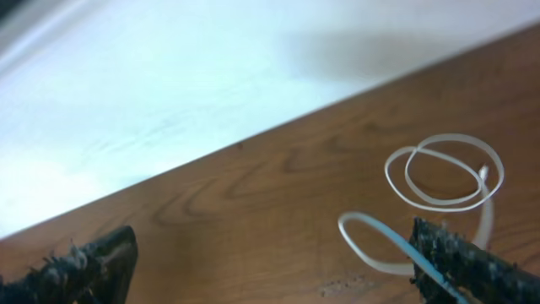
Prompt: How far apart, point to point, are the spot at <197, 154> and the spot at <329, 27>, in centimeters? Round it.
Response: 39

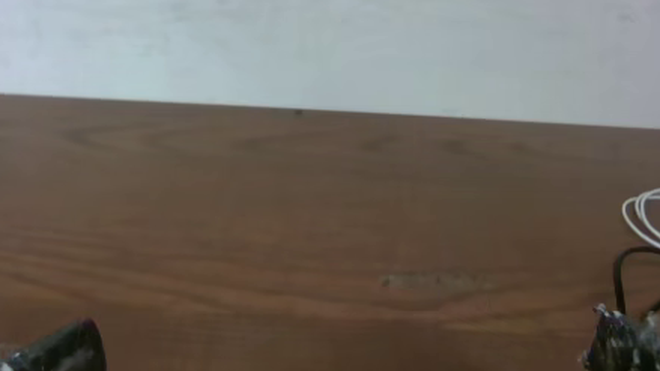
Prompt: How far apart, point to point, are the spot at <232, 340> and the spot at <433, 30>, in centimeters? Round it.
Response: 42

